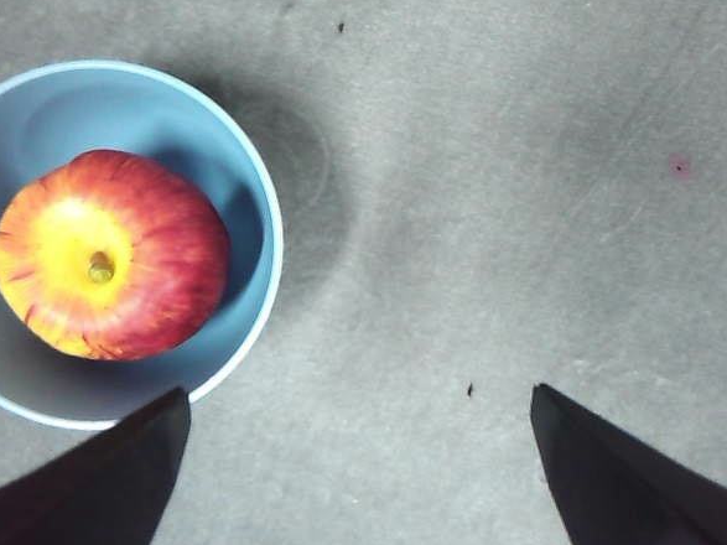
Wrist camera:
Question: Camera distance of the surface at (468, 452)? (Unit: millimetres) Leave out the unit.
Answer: 243

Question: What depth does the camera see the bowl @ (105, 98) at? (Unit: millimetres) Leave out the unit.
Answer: 206

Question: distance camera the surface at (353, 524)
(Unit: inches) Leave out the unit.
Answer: 9.5

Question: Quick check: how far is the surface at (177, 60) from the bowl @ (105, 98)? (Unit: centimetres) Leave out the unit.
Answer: 4.6

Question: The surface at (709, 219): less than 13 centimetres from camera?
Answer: nope

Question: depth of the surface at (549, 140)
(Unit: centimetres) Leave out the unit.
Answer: 24.5

